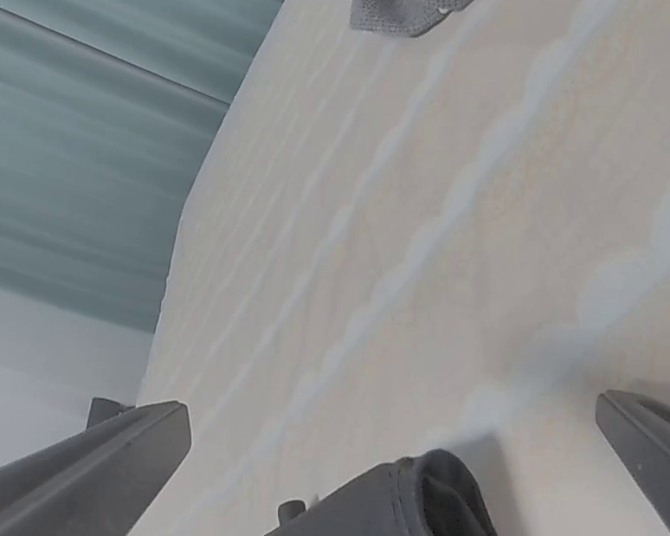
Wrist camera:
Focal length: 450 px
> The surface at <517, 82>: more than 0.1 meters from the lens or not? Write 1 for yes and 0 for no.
1
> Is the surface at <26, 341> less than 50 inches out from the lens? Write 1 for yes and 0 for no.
0
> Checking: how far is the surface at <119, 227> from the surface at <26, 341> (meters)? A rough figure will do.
0.93 meters.
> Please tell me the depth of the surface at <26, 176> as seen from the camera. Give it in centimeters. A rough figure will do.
173 centimeters.
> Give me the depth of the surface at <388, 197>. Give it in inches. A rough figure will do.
9 inches.
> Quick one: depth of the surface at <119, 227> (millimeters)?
1972 millimeters.
